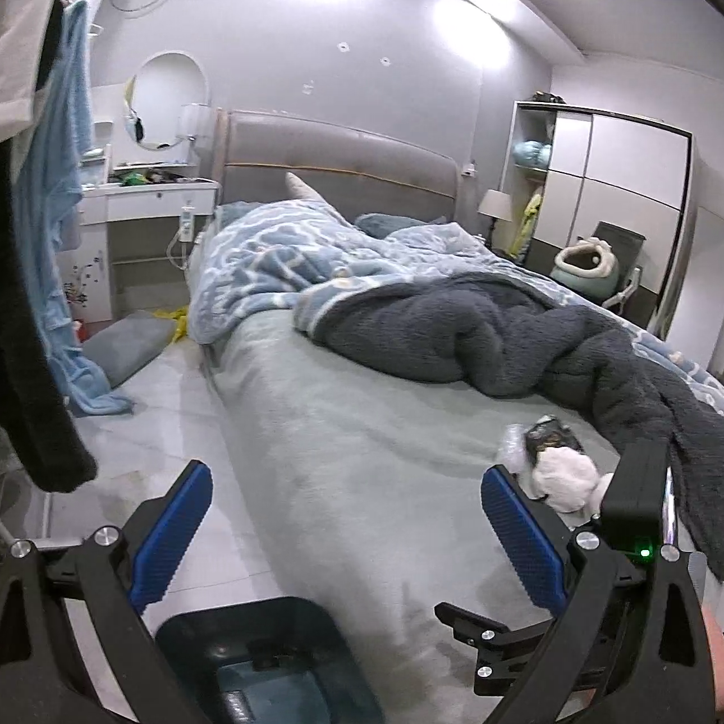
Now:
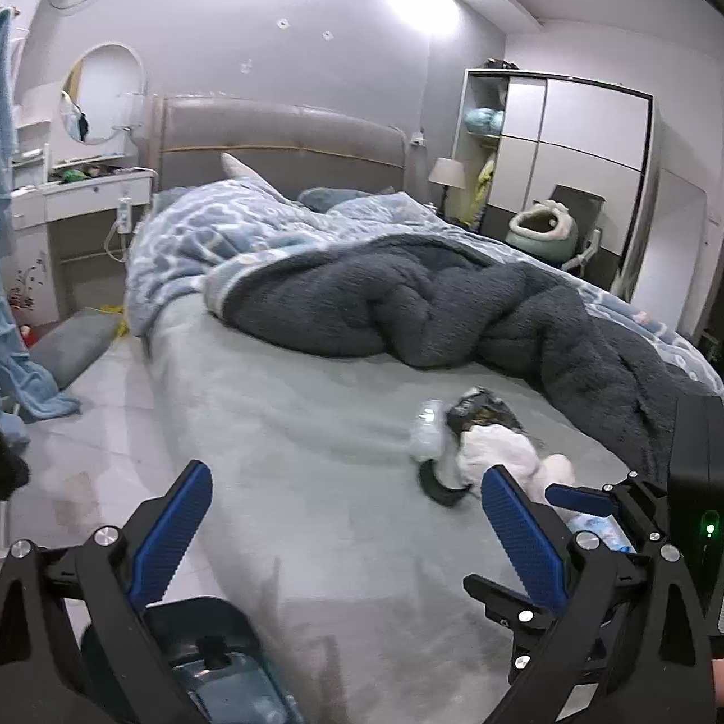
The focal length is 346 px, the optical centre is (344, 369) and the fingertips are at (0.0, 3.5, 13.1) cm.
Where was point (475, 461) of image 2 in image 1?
[549, 476]
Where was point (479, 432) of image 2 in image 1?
[552, 453]
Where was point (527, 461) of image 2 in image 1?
[590, 477]
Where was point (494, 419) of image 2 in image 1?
[562, 442]
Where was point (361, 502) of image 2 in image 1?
[461, 509]
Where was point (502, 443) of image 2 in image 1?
[571, 462]
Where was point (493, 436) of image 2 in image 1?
[564, 456]
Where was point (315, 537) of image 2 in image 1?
[422, 539]
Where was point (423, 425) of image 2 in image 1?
[510, 444]
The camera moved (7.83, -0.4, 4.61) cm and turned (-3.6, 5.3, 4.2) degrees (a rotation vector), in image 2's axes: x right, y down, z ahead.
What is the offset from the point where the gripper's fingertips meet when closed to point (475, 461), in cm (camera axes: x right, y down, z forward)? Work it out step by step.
Match in image 1: (549, 476)
Lens distortion: too large to triangulate
Depth ≈ 28.3 cm
Right of the camera ≈ 11.6 cm
Down from the camera ≈ 8.2 cm
Offset = (right, down, depth) − fingertips = (11.6, 8.2, 28.3) − (0.0, 3.5, 13.1) = (11.6, 4.7, 15.2) cm
Between the fingers? no
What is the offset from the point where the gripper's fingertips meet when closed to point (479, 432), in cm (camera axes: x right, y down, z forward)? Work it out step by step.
Match in image 1: (552, 453)
Lens distortion: too large to triangulate
Depth ≈ 30.1 cm
Right of the camera ≈ 12.6 cm
Down from the camera ≈ 6.0 cm
Offset = (right, down, depth) − fingertips = (12.6, 6.0, 30.1) − (0.0, 3.5, 13.1) = (12.6, 2.5, 17.0) cm
Between the fingers? no
